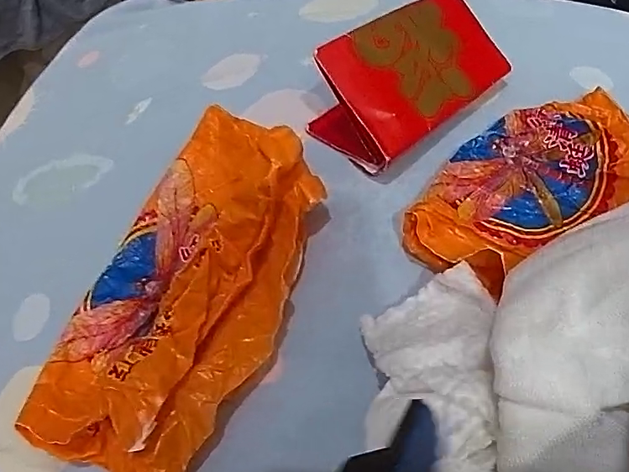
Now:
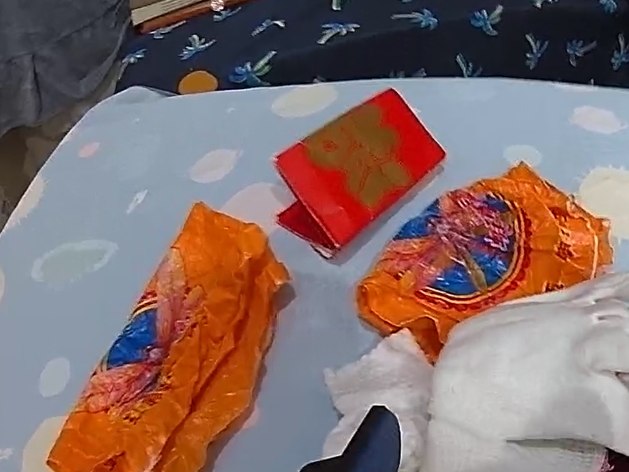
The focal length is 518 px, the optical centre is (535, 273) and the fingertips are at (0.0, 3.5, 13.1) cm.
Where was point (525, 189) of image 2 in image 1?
[604, 112]
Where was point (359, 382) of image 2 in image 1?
[406, 333]
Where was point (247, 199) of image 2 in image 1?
[271, 107]
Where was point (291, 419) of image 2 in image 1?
[323, 374]
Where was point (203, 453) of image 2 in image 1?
[211, 418]
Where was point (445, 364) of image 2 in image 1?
[515, 305]
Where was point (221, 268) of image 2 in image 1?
[240, 181]
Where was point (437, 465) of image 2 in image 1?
[511, 439]
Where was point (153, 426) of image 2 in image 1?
[146, 382]
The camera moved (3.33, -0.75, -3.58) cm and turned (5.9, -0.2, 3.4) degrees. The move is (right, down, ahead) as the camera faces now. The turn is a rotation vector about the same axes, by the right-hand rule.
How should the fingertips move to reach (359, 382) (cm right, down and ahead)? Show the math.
Match in image 1: (406, 333)
Lens distortion: too large to triangulate
Depth by eye ≈ 18.5 cm
Right of the camera ≈ -6.6 cm
Down from the camera ≈ 4.1 cm
Offset = (right, down, depth) - fingertips = (-6.6, 4.1, 18.5) - (0.0, 3.5, 13.1) = (-6.6, 0.6, 5.4) cm
Is that point where the fingertips would close? no
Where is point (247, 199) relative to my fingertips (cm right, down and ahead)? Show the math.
Match in image 1: (271, 107)
Lens distortion: too large to triangulate
Depth by eye ≈ 25.7 cm
Right of the camera ≈ -16.2 cm
Down from the camera ≈ -4.1 cm
Offset = (right, down, depth) - fingertips = (-16.2, -4.1, 25.7) - (0.0, 3.5, 13.1) = (-16.2, -7.6, 12.6) cm
Is that point where the fingertips would close? no
